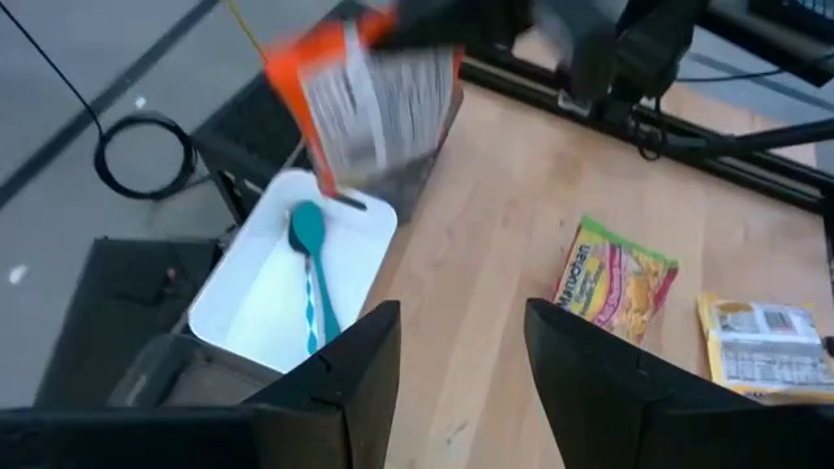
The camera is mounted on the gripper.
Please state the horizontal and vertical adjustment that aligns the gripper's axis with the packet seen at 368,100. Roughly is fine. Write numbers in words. Four centimetres left and five centimetres up.
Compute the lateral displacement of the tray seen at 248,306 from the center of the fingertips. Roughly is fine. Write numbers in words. Twenty centimetres left.
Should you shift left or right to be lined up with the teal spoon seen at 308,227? Left.
